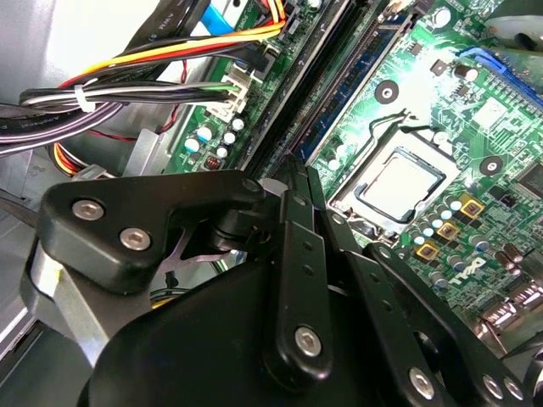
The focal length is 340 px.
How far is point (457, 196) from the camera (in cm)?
19.3
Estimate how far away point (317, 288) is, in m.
0.081
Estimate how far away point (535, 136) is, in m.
0.177
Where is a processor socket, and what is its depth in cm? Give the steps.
Pixel: (405, 171)
Endpoints: (363, 218), (432, 142)
Apparent size = sqrt((432 - 363)**2 + (218 - 142)**2) = 103 px
Physical size ~ 5.6 cm
Distance from the camera = focal length * physical size / apparent size = 340 * 5.6 / 103 = 18.5 cm
